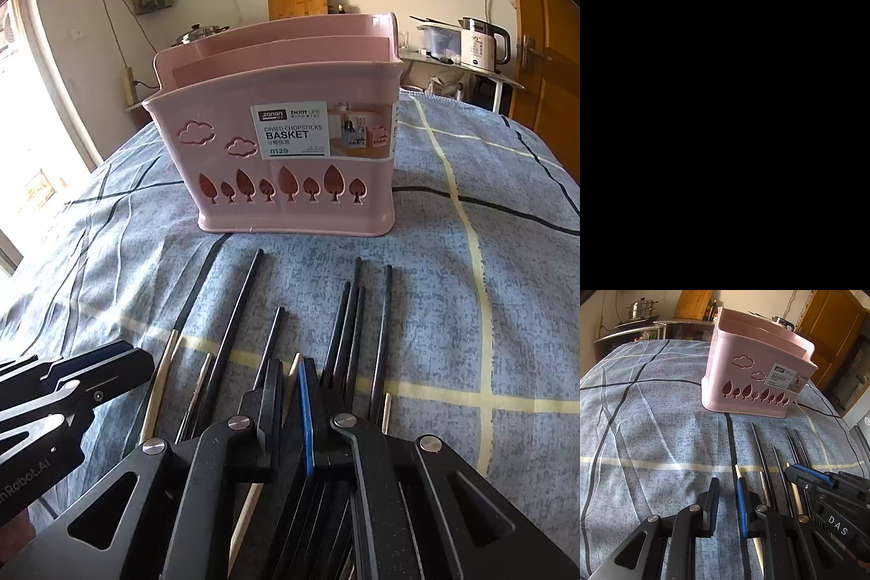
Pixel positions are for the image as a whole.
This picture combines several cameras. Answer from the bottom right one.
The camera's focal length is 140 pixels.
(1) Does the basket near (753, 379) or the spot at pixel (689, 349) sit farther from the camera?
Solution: the spot at pixel (689, 349)
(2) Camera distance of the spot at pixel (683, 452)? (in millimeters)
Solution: approx. 138 mm
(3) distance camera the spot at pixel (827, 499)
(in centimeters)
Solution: approx. 8.0 cm
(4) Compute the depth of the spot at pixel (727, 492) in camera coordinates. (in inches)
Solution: approx. 4.9 in
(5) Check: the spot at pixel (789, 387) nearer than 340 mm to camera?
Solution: yep
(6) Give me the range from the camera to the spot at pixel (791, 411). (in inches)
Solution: approx. 9.5 in
